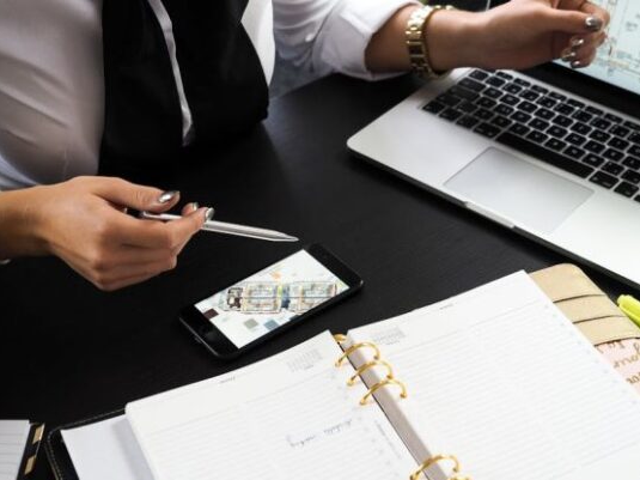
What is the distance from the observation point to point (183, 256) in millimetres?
878

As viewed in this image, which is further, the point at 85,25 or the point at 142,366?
the point at 85,25

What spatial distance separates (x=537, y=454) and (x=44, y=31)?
64cm

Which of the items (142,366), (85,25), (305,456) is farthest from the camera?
(85,25)

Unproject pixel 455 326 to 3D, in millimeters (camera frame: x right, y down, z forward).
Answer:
(118, 75, 749)

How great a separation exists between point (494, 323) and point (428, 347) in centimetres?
7

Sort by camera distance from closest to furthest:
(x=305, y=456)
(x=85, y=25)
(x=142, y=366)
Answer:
1. (x=305, y=456)
2. (x=142, y=366)
3. (x=85, y=25)

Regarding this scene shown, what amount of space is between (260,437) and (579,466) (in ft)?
0.79

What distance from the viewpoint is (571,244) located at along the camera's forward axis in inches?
33.2

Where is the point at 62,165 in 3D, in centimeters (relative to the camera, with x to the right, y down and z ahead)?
(-29, -8, 97)

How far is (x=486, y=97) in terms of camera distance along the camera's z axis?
1.06 meters

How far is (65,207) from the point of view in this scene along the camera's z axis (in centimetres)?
78

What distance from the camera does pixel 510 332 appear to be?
2.43 feet

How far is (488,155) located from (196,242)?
34 centimetres

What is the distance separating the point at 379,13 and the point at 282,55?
20 cm

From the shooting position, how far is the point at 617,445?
65 cm

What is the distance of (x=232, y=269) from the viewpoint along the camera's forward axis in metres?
0.86

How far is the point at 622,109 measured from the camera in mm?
1002

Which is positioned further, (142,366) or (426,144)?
(426,144)

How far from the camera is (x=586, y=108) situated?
101 centimetres

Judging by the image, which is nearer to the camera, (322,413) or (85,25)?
(322,413)

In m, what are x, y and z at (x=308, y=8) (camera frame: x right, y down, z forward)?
(-0.02, -0.31, 1.15)

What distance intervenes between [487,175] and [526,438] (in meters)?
0.37
